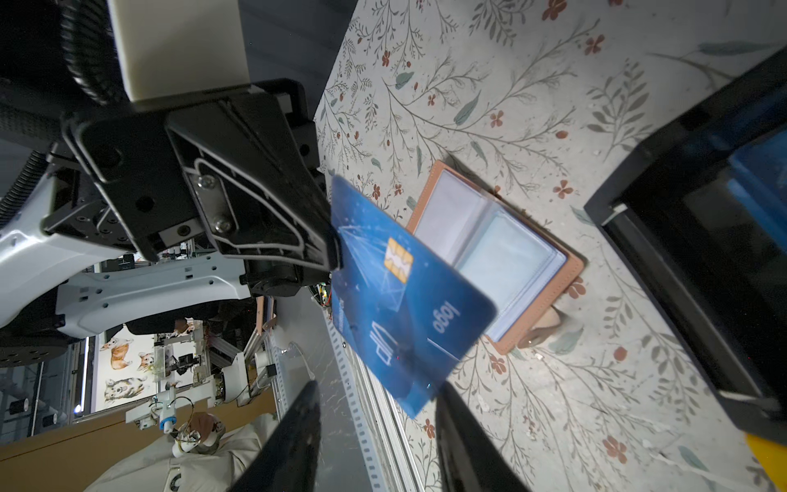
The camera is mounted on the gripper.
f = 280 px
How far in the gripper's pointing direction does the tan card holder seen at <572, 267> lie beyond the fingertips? About 4.5 in, forward only.
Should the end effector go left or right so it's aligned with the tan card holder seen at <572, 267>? Right, no doubt.
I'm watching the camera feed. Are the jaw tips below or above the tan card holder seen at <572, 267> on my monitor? The jaw tips appear below the tan card holder seen at <572, 267> in the photo.
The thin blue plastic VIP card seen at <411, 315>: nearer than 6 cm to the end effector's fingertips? yes
